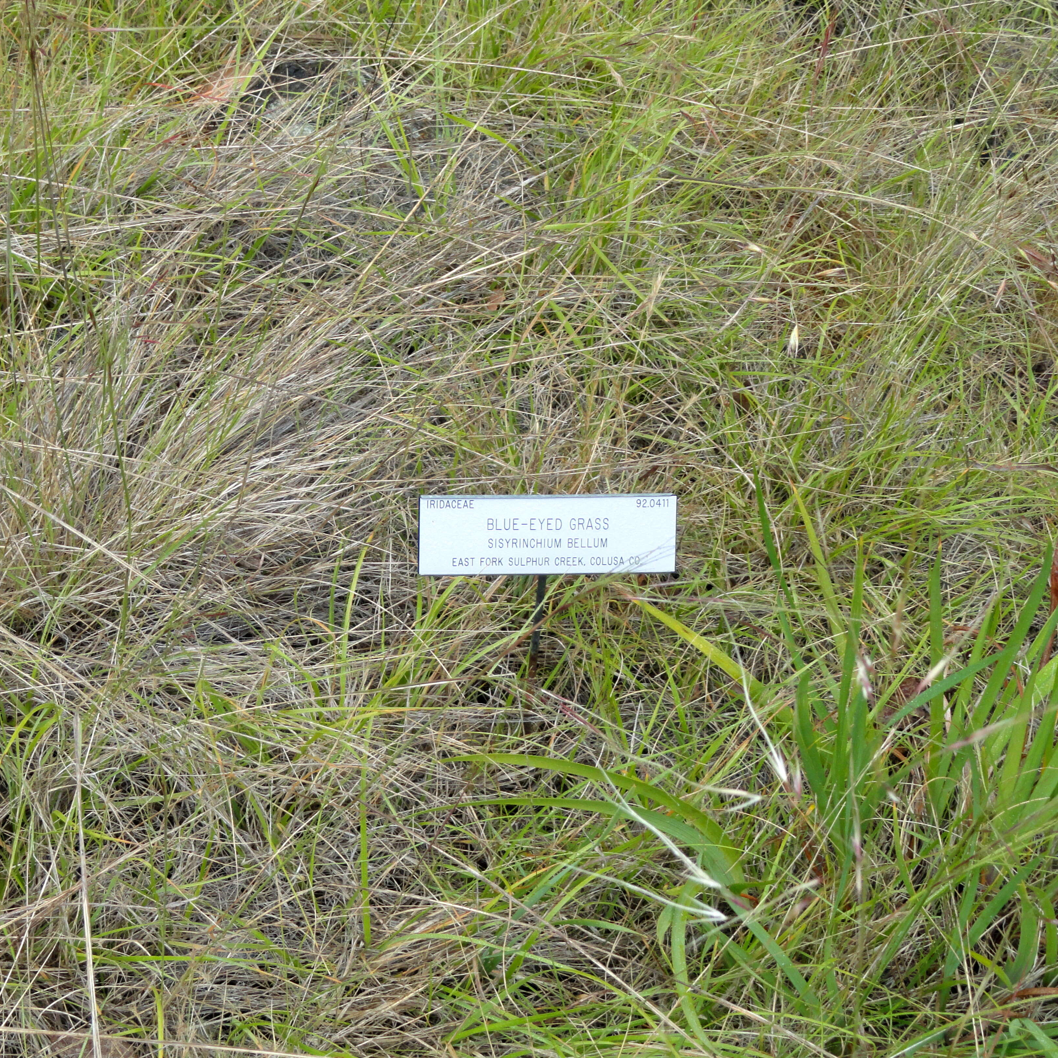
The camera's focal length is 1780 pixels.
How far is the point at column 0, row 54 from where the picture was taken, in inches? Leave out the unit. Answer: 42.5
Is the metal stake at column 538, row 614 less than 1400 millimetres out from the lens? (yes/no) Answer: Yes
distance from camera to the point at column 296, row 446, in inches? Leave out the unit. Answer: 36.8
